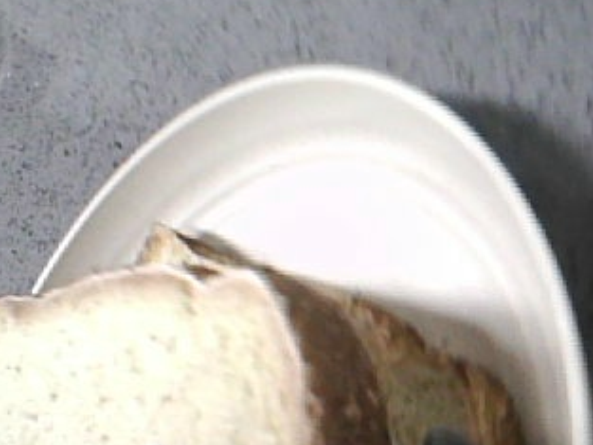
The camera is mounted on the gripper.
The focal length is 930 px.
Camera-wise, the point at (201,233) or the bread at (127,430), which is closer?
The bread at (127,430)
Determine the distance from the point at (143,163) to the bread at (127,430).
About 107 millimeters
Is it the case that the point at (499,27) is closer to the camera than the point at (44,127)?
Yes
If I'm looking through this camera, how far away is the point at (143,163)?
About 272 millimeters
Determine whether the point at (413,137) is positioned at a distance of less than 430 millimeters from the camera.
Yes
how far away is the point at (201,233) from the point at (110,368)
About 83 millimeters
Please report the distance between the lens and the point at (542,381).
About 169 millimeters
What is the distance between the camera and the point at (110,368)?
About 193 millimeters
